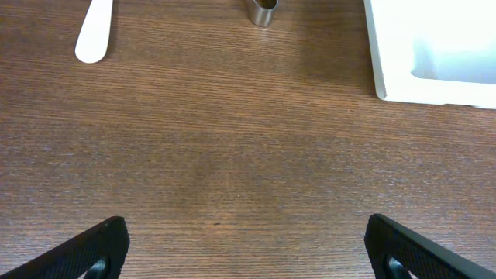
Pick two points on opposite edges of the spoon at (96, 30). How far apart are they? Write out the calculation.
Real span ~ 2.2 cm
Opposite edges: (81, 27), (108, 33)
Span in pixels = sqrt((108 - 81)**2 + (33 - 27)**2) = 28 px
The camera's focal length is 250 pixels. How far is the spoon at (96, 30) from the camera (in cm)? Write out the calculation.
Depth = focal length * real span / span in pixels = 250 * 2.2 / 28 = 19.6 cm
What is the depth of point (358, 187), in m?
0.181
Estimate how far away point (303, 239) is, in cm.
16.7
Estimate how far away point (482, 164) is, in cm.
19.4
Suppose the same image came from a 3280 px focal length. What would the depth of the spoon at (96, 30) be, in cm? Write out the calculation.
Depth = focal length * real span / span in pixels = 3280 * 2.2 / 28 = 257.7 cm
